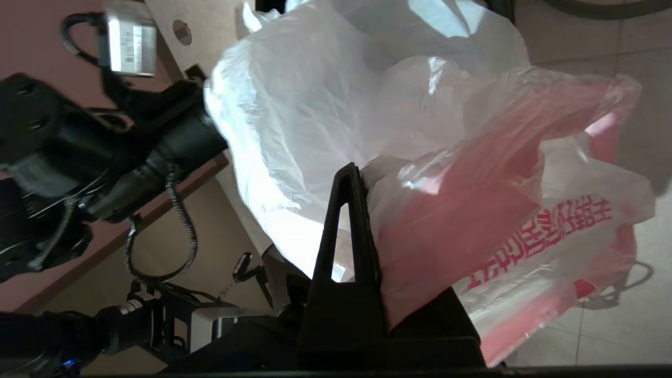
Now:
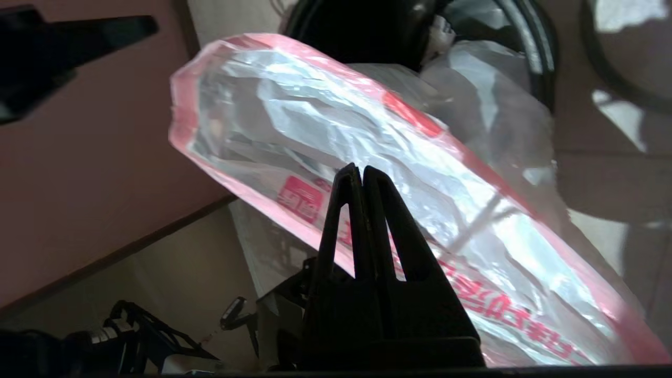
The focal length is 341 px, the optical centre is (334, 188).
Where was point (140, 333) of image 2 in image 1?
[163, 299]
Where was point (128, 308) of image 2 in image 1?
[146, 282]
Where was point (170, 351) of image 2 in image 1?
[194, 307]
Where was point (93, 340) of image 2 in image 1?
[122, 312]
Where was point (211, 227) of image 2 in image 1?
[204, 201]
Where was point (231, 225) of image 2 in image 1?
[222, 197]
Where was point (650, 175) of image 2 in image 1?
[589, 59]
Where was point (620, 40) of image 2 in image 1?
out of view
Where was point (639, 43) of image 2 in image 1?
out of view
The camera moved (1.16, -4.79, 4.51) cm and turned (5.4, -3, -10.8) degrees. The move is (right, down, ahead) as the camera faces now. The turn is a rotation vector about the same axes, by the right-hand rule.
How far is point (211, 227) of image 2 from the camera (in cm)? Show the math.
Same point in image 1: (204, 201)
Lens distortion: small
With the camera's turn undone = (204, 201) rotated by (-5.4, 3, 10.8) degrees = (220, 210)
Shift in y = 210 - 227 = -17 px
Pixels from centre = 210 - 188 = 22 px
Depth = (focal length · move down - pixels from centre · move ahead) / shift = (341 · (-4.79) - 22 · 4.51) / (-17) = (-1633.39 - 99.22) / (-17) = -1732.61 / (-17) = 101.9 cm
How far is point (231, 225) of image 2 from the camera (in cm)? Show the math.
Same point in image 1: (222, 197)
Lens distortion: small
With the camera's turn undone = (222, 197) rotated by (-5.4, 3, 10.8) degrees = (238, 209)
Shift in y = 209 - 225 = -16 px
Pixels from centre = 209 - 188 = 21 px
Depth = (focal length · move down - pixels from centre · move ahead) / shift = (341 · (-4.79) - 21 · 4.51) / (-16) = (-1633.39 - 94.71) / (-16) = -1728.1 / (-16) = 108.0 cm
